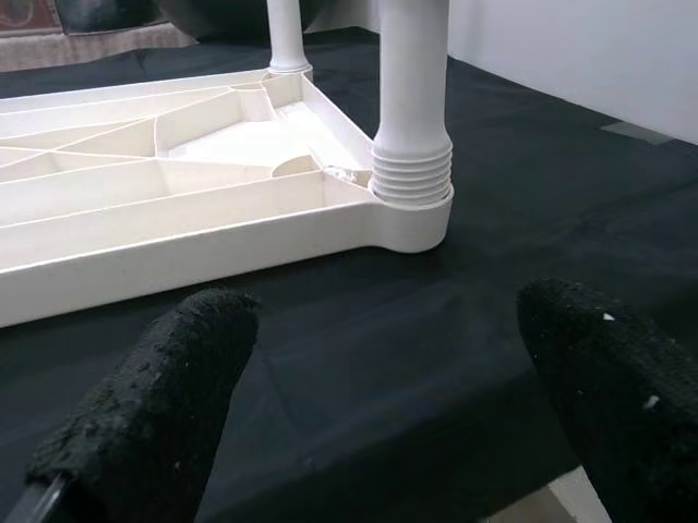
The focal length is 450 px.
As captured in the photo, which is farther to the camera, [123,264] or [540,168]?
[540,168]

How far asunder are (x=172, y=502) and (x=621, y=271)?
0.261 m

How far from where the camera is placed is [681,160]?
0.374 m

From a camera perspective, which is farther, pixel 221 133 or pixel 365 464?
pixel 221 133

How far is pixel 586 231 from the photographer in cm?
28.7

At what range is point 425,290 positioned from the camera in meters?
0.247

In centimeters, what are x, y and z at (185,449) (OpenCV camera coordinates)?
(-2.5, 2.8, 6.6)

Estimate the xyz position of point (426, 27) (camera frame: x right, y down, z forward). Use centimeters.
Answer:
(3.6, -11.3, 21.4)

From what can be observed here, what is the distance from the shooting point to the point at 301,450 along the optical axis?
177 millimetres

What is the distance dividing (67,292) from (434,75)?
21.6cm

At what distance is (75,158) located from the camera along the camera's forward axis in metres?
0.326

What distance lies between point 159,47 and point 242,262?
83.1 cm

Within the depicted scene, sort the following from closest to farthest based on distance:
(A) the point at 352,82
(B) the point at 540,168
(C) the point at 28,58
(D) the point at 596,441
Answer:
1. (D) the point at 596,441
2. (B) the point at 540,168
3. (A) the point at 352,82
4. (C) the point at 28,58

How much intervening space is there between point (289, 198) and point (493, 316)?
5.62 inches

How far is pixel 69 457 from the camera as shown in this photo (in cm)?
5.2

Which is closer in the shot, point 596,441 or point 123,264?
point 596,441

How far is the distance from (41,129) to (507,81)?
0.538 meters

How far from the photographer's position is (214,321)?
8.1 cm

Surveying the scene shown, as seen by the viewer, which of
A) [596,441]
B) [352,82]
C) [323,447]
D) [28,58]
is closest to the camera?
[596,441]

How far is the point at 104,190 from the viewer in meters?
0.300

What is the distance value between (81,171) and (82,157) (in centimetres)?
4.0

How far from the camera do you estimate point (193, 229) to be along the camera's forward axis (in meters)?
0.270

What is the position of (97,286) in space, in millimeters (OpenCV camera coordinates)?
(-129, 12, 225)
